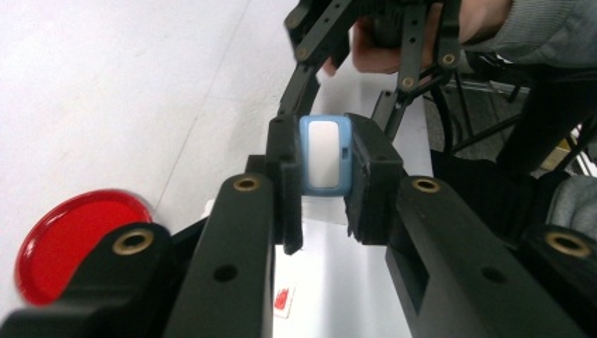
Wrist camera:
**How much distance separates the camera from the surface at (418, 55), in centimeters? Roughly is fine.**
16 centimeters, roughly.

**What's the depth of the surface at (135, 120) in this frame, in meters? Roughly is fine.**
Close to 0.26 meters.

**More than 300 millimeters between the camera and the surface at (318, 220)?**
No.

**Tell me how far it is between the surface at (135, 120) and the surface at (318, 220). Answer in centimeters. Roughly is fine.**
Roughly 18 centimeters in a straight line.

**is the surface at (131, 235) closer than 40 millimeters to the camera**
No.

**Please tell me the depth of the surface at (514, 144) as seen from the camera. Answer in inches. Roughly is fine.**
Around 18 inches.

